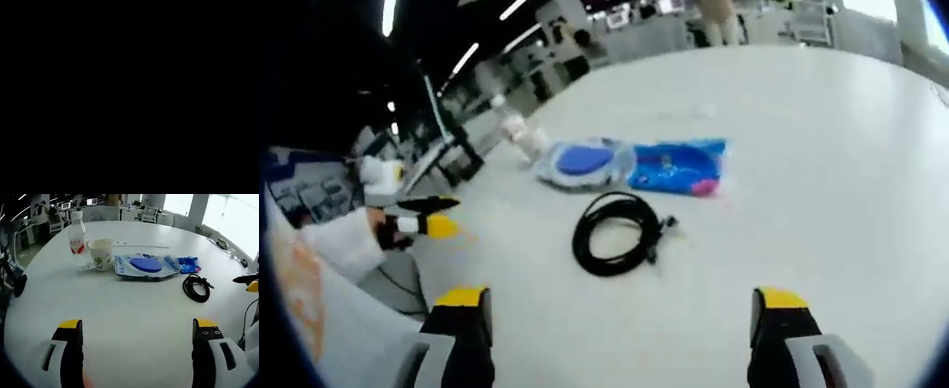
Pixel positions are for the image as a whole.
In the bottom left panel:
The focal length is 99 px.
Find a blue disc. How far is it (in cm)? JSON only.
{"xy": [146, 264], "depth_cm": 30.5}
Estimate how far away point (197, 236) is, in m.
0.954
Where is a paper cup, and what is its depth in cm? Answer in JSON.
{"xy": [101, 252], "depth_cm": 23.4}
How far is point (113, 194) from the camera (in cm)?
172.4
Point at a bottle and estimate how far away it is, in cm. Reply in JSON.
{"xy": [79, 239], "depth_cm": 20.2}
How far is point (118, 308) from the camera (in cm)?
20.6
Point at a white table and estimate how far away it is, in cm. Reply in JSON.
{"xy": [139, 306], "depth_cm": 21.7}
